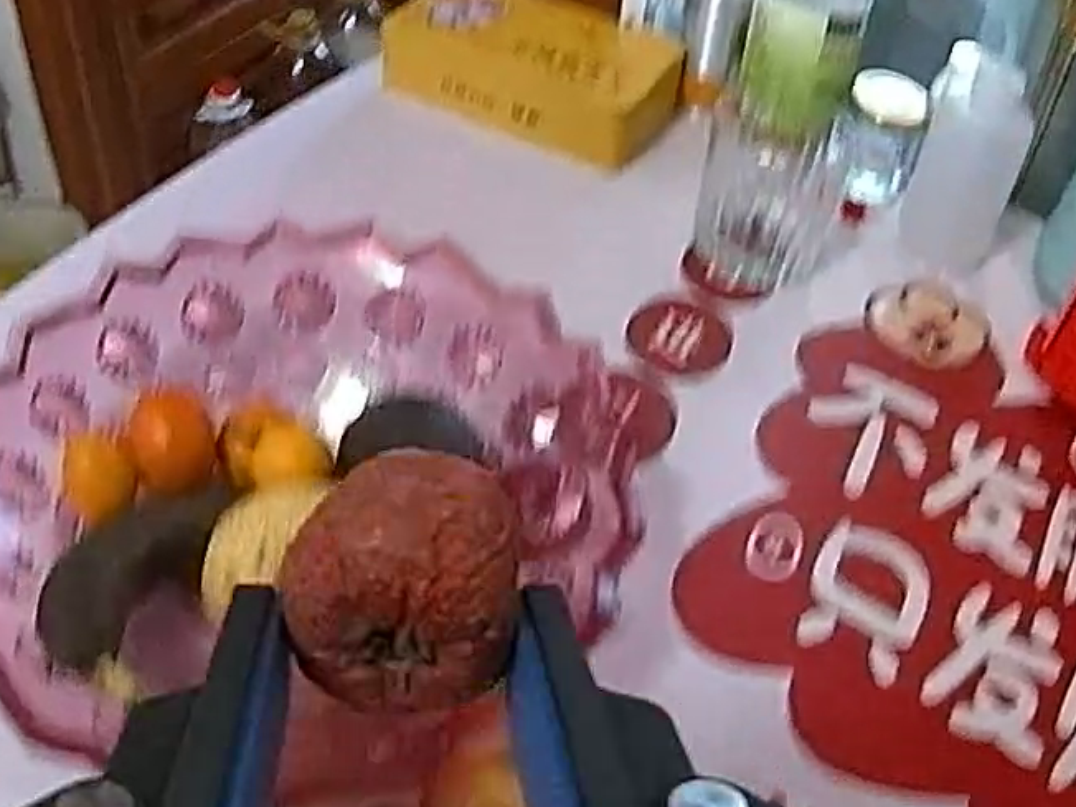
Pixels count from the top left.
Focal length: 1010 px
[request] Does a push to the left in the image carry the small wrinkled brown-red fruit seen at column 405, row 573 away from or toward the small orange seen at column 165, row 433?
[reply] toward
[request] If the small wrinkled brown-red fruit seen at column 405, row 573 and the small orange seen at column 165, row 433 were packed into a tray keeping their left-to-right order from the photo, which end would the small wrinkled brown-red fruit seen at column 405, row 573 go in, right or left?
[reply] right
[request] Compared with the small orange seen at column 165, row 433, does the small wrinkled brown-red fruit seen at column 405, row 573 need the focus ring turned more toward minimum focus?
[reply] yes
